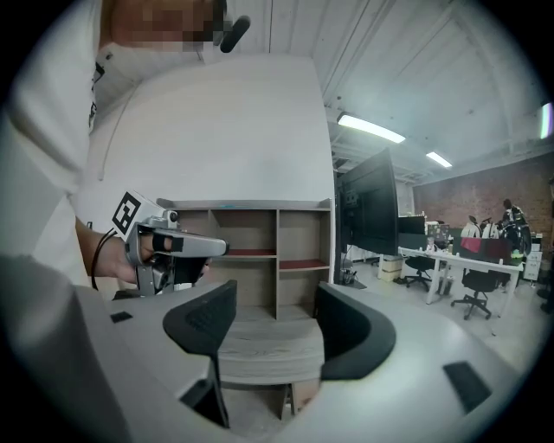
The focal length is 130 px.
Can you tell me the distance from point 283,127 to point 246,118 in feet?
0.828

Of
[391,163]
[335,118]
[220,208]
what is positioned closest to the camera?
[220,208]

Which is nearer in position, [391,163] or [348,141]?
[391,163]

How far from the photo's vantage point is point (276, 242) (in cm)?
58.4

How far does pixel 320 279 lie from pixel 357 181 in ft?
2.817

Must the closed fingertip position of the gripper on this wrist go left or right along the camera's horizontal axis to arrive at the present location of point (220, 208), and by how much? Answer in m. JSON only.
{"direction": "left", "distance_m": 0.256}

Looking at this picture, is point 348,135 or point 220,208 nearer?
point 220,208

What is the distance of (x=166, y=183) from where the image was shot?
0.656 m

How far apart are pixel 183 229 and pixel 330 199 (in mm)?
816

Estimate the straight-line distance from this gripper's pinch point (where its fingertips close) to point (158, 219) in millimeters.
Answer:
208

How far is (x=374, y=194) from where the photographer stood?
2.689 ft

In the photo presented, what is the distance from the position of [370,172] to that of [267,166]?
77.8cm

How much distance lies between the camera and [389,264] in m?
2.108

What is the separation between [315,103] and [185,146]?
95.8cm

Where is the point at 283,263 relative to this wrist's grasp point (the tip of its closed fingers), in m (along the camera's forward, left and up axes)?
(0.549, -0.031, -0.177)

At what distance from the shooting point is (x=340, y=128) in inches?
74.16

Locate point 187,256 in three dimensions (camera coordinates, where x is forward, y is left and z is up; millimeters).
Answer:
(153, 125, -51)

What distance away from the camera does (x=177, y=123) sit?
66.5 cm

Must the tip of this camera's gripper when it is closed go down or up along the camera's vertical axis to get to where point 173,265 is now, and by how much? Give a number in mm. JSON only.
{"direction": "down", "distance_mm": 22}

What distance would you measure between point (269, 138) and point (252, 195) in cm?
37.1

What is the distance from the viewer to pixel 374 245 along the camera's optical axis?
82.4 centimetres

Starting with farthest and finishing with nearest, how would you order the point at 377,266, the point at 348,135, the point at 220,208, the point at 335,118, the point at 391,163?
the point at 377,266
the point at 348,135
the point at 335,118
the point at 391,163
the point at 220,208

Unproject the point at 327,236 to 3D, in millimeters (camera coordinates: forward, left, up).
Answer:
(624, -244, -87)

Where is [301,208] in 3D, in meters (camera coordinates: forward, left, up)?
(0.592, -0.105, 0.052)

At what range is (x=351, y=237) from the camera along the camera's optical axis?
1107 millimetres

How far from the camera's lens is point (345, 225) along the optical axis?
3.847 ft

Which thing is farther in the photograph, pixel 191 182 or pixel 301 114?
pixel 301 114
